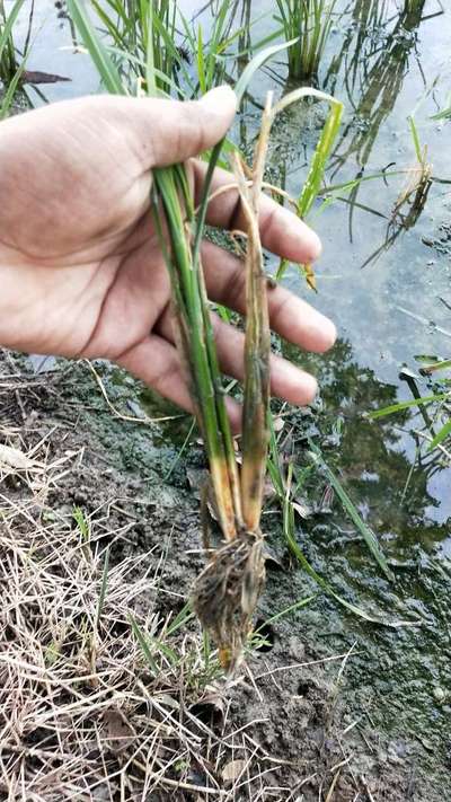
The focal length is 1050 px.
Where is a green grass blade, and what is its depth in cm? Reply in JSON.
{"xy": [324, 582], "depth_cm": 75.7}
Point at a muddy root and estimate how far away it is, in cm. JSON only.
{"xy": [230, 595], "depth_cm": 62.9}
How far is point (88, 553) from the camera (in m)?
0.740
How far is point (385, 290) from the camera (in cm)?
97.6
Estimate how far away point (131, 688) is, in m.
0.679
